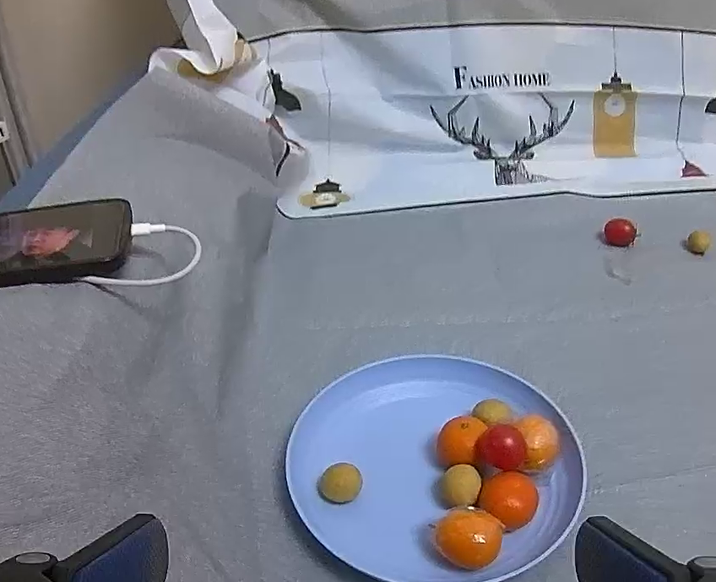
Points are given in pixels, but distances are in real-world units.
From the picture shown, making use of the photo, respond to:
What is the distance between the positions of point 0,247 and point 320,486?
0.259 metres

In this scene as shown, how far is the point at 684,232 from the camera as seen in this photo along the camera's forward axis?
2.123 feet

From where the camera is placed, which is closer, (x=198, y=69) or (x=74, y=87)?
(x=198, y=69)

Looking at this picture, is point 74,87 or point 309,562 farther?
point 74,87

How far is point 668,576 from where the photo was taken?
91mm

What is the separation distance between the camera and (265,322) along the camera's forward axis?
0.544 m

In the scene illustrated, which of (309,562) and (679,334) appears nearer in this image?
(309,562)

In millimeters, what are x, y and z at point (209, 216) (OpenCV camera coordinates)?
(-118, -61, 494)

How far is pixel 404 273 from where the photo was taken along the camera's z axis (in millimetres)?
611

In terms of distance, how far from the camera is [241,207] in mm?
537

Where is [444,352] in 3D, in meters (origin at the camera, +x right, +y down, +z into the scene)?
(0.071, 0.051, 0.516)

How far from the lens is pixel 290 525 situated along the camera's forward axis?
36.8cm

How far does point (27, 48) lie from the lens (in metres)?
0.930

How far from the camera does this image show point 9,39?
35.99 inches

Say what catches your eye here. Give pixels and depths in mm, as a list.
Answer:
- round pale-blue plastic plate [360,414]: 445 mm
- loose red cherry tomato [620,232]: 625 mm
- grey cloth [479,312]: 558 mm
- loose tan longan [698,242]: 615 mm
- charging phone [18,249]: 352 mm

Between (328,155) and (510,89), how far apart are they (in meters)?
0.245

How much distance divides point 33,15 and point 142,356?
85.4 cm

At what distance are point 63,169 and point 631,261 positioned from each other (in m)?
0.540
